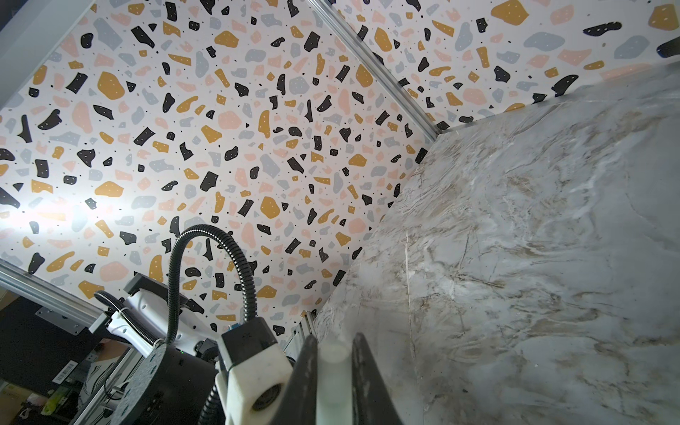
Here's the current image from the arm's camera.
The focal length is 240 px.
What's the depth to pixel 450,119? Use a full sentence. Pixel 450,119 lies at roughly 76.5 centimetres from the camera.
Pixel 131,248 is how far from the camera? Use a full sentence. The estimated depth of pixel 131,248 from the camera is 66.0 centimetres.
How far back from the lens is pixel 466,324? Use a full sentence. Seen from the camera, pixel 466,324 lies at a depth of 35.8 centimetres.
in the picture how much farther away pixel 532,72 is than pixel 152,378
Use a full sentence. The depth of pixel 532,72 exceeds that of pixel 152,378 by 32.5 centimetres.
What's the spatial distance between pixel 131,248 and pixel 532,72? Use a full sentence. In the real scene, pixel 131,248 and pixel 532,72 are separated by 105.9 centimetres, point to point.
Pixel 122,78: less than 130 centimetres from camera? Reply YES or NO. YES
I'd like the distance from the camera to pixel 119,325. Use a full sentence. As far as I can tell, pixel 119,325 is 34.1 centimetres from the camera.
